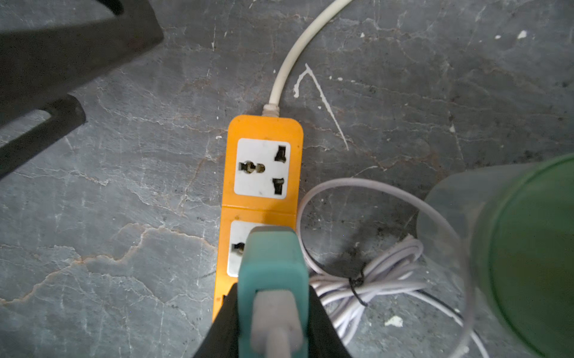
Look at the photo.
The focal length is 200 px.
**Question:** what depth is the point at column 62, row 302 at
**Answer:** about 16.5 centimetres

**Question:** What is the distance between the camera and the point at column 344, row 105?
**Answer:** about 14.8 centimetres

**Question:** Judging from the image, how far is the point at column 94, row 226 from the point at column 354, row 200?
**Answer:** about 20.7 centimetres

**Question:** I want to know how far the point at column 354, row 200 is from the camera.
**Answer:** about 14.9 centimetres

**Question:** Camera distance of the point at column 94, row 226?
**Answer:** about 16.2 centimetres

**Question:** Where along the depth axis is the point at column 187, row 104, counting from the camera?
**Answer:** about 15.6 centimetres

